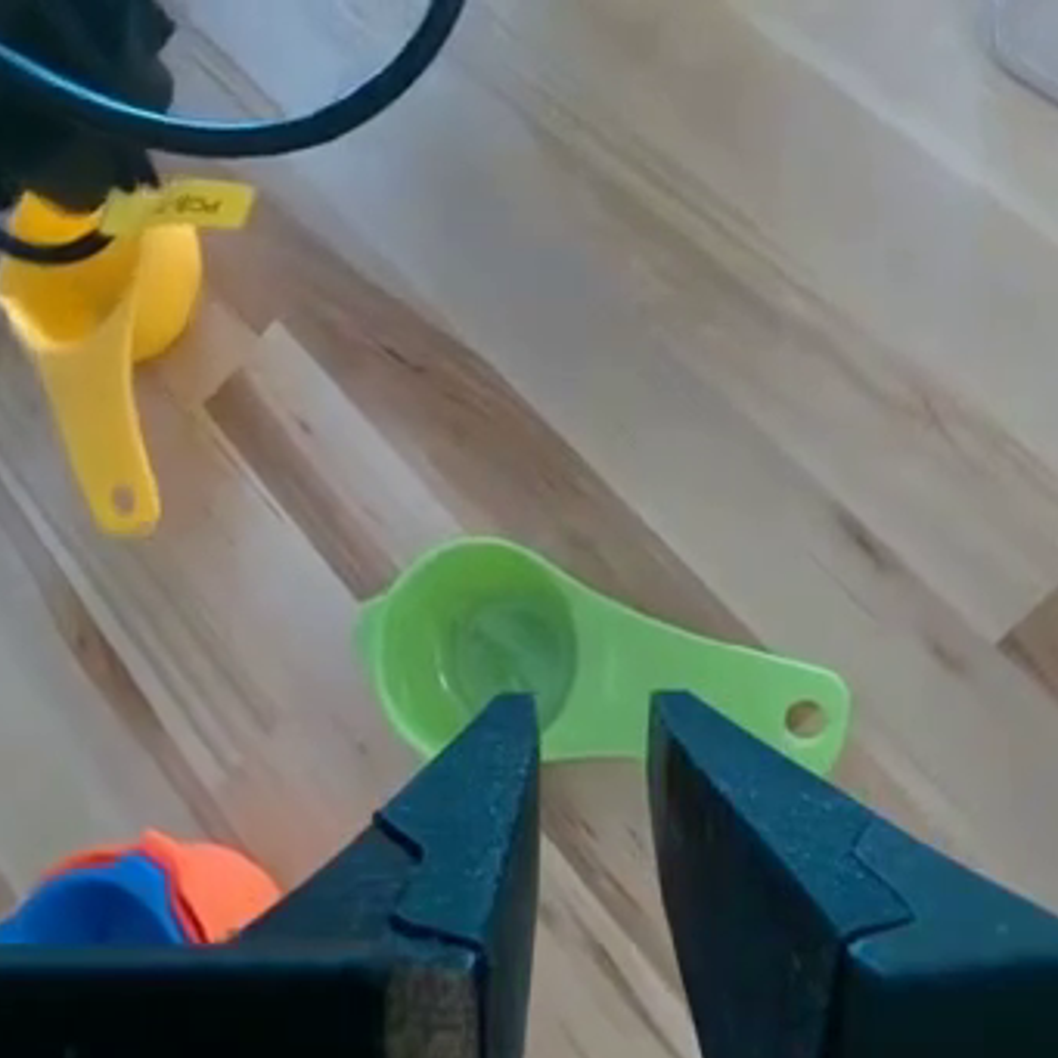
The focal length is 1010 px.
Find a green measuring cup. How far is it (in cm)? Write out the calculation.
Location: (482, 625)
Endpoints: (357, 642), (797, 662)
Size in the image = sqrt((797 - 357)^2 + (662 - 642)^2) = 440 px
Physical size ≈ 12.7 cm
Distance from the camera = focal length * physical size / size in the image = 1010 * 12.7 / 440 = 29.2 cm
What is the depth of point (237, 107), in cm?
39.5
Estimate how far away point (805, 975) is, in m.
0.066
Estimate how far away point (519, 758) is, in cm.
8.6
